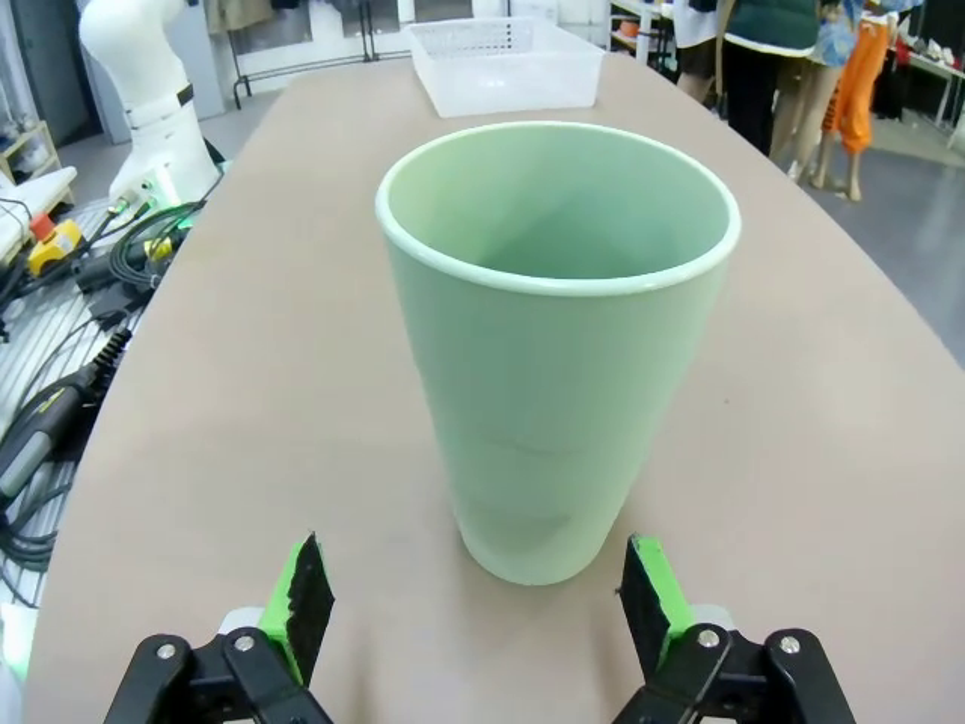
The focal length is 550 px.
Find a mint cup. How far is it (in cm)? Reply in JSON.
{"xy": [561, 249], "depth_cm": 17.3}
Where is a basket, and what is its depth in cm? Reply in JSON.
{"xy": [493, 64], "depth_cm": 52.2}
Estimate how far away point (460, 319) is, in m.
0.11
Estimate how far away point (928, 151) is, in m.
2.95
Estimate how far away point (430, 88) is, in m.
0.60
